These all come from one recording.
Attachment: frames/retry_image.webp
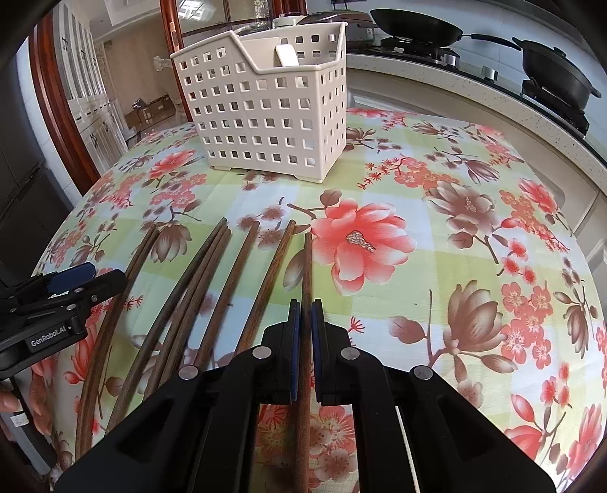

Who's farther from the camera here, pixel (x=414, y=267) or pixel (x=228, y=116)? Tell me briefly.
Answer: It would be pixel (x=228, y=116).
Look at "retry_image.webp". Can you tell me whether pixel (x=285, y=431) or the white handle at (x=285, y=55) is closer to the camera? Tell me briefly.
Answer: Pixel (x=285, y=431) is closest.
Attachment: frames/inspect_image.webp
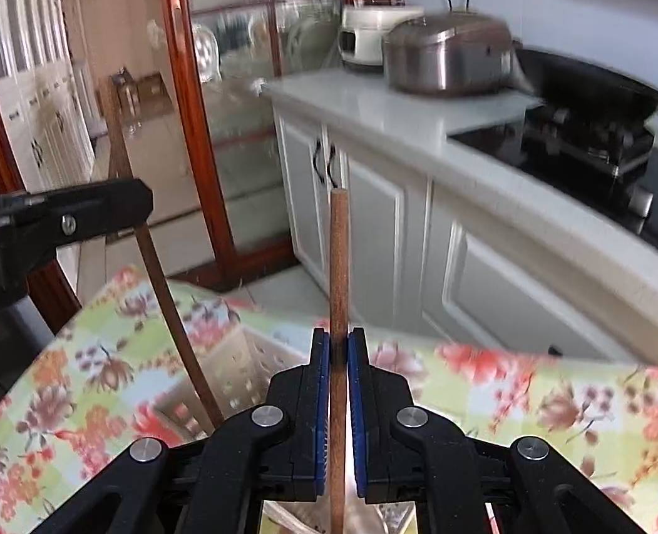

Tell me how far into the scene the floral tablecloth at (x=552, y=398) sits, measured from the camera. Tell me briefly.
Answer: The depth is 32.8 centimetres.
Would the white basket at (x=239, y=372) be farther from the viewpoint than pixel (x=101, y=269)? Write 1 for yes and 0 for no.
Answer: 0
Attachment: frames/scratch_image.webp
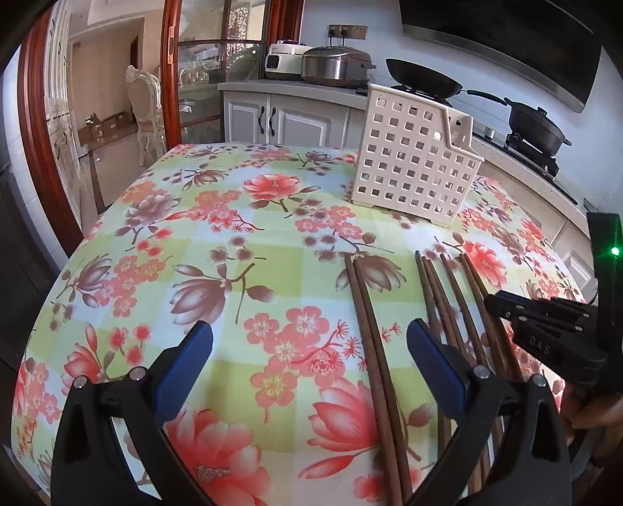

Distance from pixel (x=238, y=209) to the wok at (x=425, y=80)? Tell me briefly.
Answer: It's about 78.8 centimetres.
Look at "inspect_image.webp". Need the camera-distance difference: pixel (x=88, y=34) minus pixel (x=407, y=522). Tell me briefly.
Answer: Roughly 364.8 centimetres farther from the camera.
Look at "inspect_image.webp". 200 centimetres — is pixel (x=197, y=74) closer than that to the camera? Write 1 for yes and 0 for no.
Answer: 1
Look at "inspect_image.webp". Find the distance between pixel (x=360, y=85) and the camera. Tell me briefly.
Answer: 99.1 centimetres.
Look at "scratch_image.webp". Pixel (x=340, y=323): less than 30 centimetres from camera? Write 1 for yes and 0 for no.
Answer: 1
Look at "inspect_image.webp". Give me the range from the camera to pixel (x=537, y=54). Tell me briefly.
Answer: Roughly 51.3 centimetres from the viewpoint.
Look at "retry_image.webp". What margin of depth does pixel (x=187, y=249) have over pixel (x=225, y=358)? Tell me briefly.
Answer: 5.6 centimetres behind.
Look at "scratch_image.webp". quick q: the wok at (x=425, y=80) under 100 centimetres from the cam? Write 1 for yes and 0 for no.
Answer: 1
